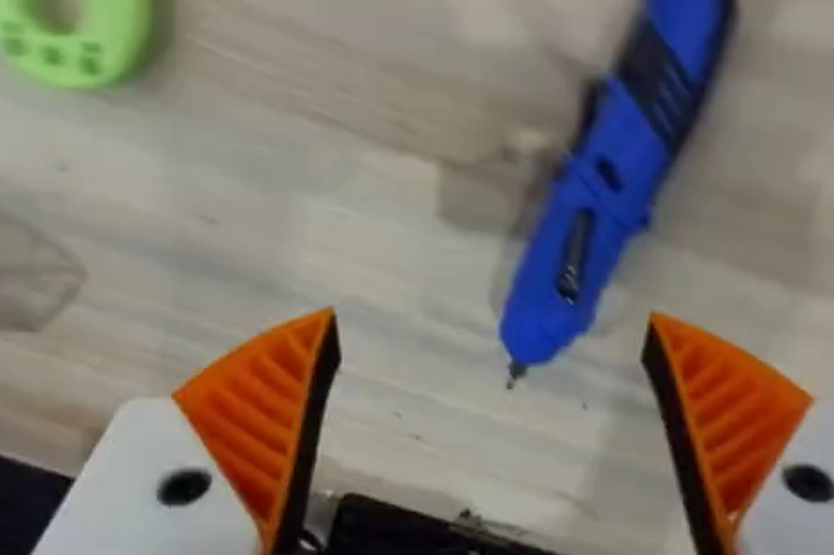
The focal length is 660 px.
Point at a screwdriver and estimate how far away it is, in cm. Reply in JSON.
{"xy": [607, 199], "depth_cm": 30.8}
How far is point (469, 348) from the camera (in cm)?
40.0
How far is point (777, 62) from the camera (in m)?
0.314
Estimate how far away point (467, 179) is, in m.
0.354
